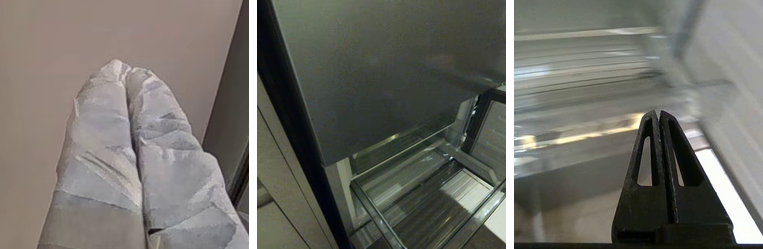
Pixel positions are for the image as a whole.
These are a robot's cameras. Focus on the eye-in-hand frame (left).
The depth of the point at (240, 115) exceeds that of the point at (89, 55) by 9 inches.
The estimated distance from the point at (243, 162) to the point at (89, 55) is 12 inches.
Straight-line distance, the point at (240, 115) to the point at (135, 11): 9 inches.
The point at (243, 162) sits 20 inches from the camera.
